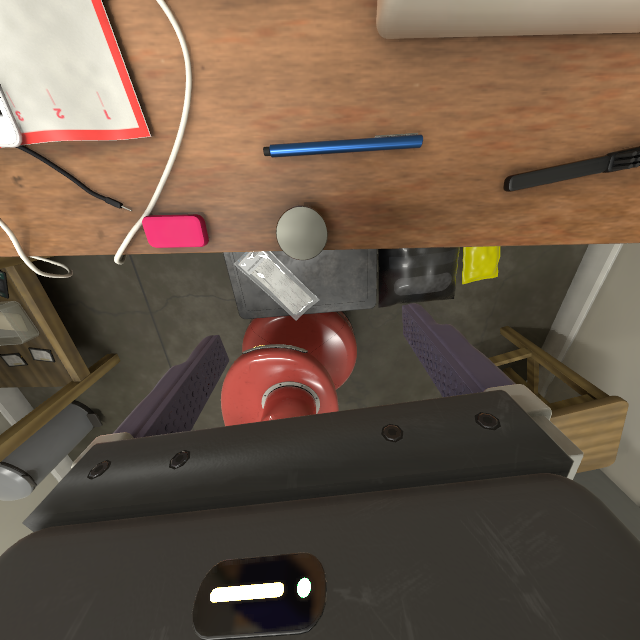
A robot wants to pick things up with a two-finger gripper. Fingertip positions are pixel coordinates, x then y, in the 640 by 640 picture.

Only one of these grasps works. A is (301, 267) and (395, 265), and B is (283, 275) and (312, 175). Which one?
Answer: B

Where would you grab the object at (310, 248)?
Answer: [[267, 213], [336, 248]]

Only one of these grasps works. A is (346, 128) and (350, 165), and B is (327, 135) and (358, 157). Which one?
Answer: A

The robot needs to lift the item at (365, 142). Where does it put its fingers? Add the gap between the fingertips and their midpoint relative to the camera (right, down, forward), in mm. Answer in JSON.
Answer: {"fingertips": [[342, 166], [343, 125]], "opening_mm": 26, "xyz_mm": [18, -133, 190]}

